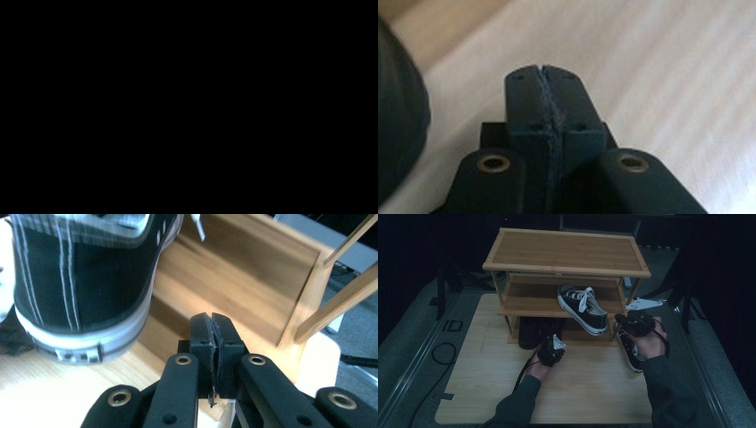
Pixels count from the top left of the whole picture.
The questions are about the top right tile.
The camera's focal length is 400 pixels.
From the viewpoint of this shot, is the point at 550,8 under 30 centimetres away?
Yes
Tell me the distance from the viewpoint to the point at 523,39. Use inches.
6.0 inches
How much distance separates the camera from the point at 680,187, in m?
0.070 metres
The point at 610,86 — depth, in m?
0.146 metres
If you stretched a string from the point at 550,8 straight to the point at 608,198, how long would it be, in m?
0.106 metres
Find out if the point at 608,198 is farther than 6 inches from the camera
No
